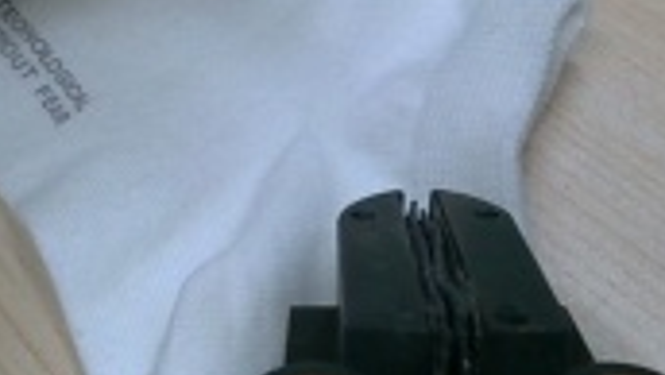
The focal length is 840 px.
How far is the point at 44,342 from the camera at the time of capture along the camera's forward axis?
0.12m

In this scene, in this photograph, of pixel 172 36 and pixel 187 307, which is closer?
pixel 187 307

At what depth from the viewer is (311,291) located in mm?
97

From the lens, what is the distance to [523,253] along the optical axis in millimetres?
83

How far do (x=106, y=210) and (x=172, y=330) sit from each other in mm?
22

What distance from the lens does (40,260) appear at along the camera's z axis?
0.12 metres

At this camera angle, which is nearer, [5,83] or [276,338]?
[276,338]

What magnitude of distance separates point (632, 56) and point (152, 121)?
0.246ft

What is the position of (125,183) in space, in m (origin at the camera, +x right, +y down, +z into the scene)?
(-0.028, 0.000, 0.113)

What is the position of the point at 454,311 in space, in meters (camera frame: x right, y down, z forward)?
(0.012, 0.012, 0.081)

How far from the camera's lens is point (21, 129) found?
4.85 inches

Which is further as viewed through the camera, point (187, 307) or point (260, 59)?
point (260, 59)

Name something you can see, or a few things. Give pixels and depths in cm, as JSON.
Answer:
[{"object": "white sock", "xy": [164, 75], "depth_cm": 12.5}]

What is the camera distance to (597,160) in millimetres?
124

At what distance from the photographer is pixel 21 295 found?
120 millimetres

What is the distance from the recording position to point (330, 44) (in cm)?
12.2

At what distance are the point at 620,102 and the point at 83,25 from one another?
0.09m

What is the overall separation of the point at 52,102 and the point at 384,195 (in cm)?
5.7
